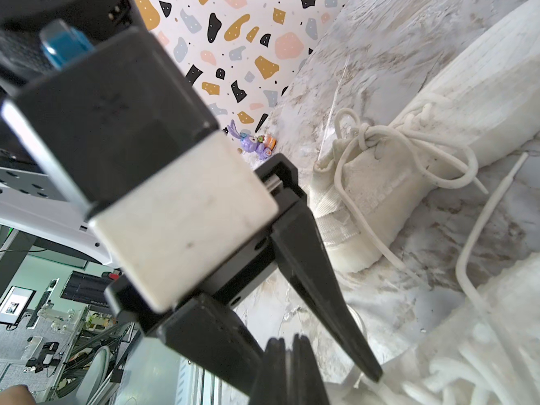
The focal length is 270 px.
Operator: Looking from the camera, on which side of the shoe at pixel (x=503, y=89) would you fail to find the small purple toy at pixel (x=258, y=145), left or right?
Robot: Right.
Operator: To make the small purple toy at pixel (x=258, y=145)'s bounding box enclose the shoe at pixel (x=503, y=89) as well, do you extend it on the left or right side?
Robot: Right.
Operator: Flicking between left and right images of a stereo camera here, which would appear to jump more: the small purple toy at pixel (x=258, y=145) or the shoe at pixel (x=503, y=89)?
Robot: The shoe.
